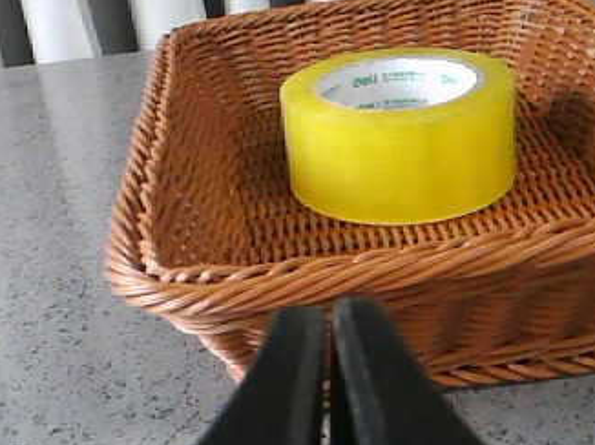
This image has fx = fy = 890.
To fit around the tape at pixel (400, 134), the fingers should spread 11 cm.
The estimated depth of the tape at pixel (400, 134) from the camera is 38 cm.
